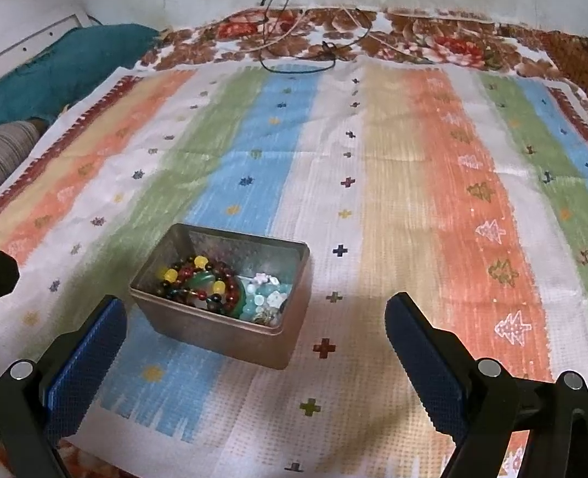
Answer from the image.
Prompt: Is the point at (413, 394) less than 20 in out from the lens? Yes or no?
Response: yes

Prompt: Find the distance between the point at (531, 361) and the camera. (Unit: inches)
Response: 9.8 in

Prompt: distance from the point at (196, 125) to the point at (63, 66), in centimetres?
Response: 56.8 cm

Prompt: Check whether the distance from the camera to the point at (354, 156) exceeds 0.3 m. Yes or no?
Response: yes

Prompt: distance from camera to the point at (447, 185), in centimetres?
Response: 42.0 cm

